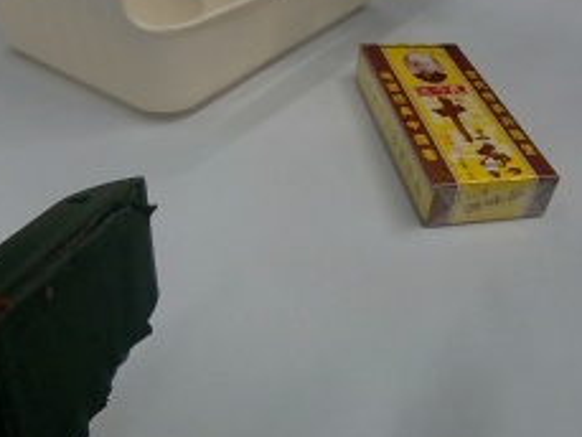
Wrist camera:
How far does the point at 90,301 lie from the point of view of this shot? 7.8 cm
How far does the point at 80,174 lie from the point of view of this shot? 24.4 cm
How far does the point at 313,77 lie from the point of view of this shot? 31.2 cm
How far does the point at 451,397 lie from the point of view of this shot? 17.5 cm
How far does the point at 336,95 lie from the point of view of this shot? 30.0 cm
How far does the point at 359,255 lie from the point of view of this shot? 21.6 cm
